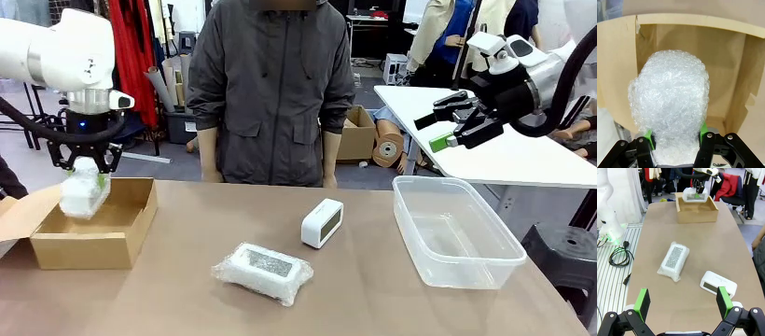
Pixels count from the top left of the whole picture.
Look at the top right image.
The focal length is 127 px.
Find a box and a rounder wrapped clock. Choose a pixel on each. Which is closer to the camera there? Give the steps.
Box: at (726, 70), depth ≈ 25.0 cm
Rounder wrapped clock: at (669, 109), depth ≈ 11.3 cm
Compare the depths: 11.3 < 25.0
Closer: rounder wrapped clock
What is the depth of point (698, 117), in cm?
11.7
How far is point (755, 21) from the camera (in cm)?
19.2
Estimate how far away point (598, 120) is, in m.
1.303
